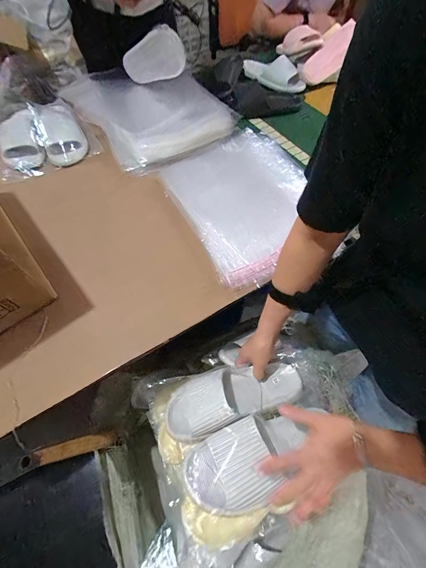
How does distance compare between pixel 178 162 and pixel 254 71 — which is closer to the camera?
pixel 178 162

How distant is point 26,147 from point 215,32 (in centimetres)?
145.1

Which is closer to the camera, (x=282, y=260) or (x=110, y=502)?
(x=282, y=260)

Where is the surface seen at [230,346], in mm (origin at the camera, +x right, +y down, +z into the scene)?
(46, 161, 668)

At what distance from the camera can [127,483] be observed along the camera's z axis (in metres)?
0.604

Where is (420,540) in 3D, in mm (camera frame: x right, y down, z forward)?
(743, 918, 928)

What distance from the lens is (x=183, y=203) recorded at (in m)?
0.724

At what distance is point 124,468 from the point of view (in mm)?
621

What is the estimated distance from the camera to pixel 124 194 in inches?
28.90

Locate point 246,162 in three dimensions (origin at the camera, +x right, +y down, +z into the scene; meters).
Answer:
(0.096, -0.352, 0.749)

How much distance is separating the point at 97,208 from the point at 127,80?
61.1 cm

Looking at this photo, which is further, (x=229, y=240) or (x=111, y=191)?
(x=111, y=191)

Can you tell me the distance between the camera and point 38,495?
58.2cm

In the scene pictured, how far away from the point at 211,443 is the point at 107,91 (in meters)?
1.179

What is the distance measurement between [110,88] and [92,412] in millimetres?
1101

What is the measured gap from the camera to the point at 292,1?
1105mm

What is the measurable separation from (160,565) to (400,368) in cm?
49.7

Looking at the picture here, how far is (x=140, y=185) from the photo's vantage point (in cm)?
74.0

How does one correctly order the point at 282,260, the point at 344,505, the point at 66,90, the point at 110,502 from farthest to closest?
1. the point at 66,90
2. the point at 110,502
3. the point at 344,505
4. the point at 282,260

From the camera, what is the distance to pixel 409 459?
0.299 meters

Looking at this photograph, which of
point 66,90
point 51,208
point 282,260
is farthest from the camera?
point 66,90

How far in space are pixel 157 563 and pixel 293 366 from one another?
0.401 metres

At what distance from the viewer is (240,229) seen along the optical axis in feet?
2.092
